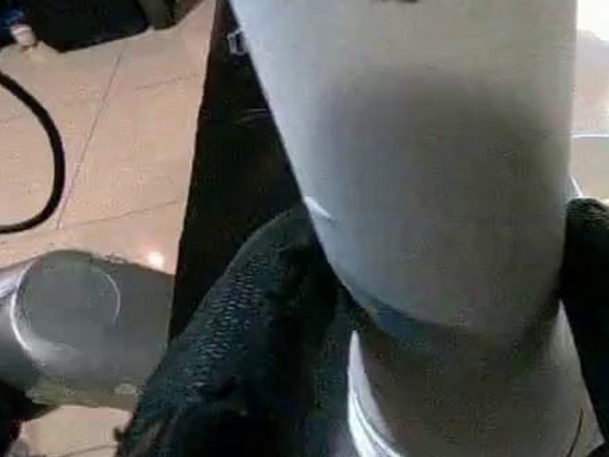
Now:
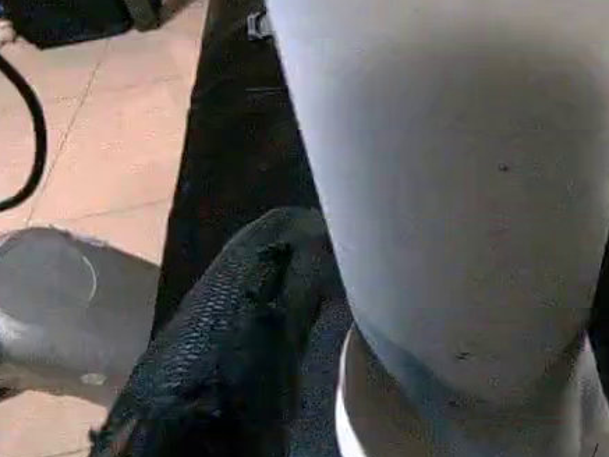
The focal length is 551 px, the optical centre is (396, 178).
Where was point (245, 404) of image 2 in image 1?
on the gripper
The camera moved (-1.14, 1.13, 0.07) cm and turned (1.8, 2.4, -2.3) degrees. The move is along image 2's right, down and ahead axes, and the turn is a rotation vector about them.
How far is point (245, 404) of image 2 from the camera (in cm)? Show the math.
Match in image 1: it moves with the camera, so can't triangulate
Estimated depth ≈ 6.4 cm
